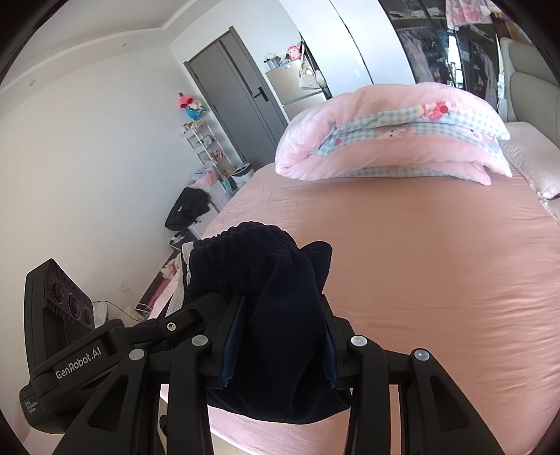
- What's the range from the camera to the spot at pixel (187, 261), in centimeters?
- The depth is 13.1 centimeters.
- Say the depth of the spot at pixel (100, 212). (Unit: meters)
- Maybe 1.391 meters.
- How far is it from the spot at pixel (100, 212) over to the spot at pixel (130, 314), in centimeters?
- ~91.4 centimeters
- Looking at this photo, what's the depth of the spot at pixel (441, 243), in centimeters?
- Somewhere near 43.2 centimeters.
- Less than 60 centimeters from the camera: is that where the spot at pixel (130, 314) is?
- No
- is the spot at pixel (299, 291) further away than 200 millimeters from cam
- No
